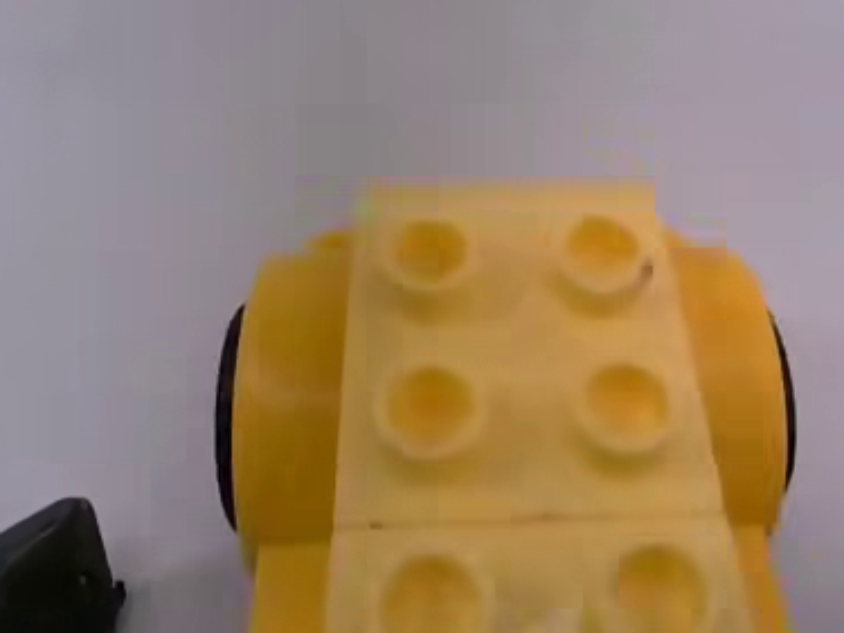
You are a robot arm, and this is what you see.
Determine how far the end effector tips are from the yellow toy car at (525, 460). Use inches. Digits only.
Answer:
1.1
